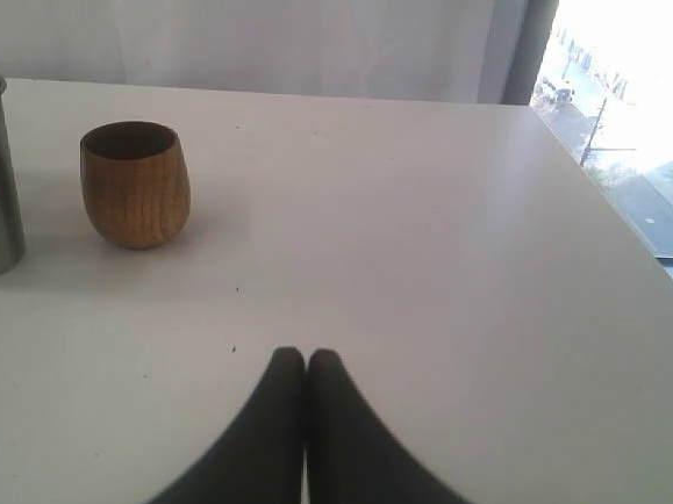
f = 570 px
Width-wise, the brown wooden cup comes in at 7.9 cm.
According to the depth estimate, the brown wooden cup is 41.8 cm from the camera.
